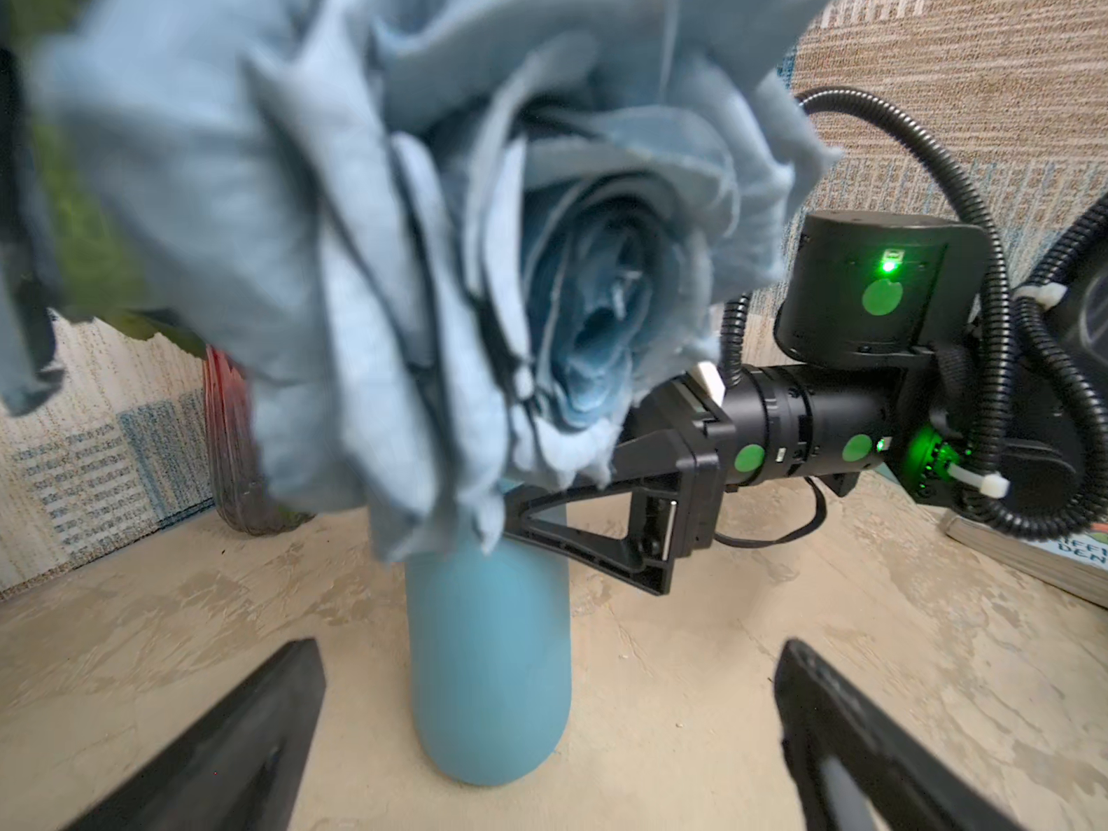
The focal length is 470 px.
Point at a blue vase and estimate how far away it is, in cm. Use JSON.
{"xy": [488, 608], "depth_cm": 21.4}
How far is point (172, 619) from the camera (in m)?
0.36
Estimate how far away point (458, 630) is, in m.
0.22
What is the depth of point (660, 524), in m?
0.19
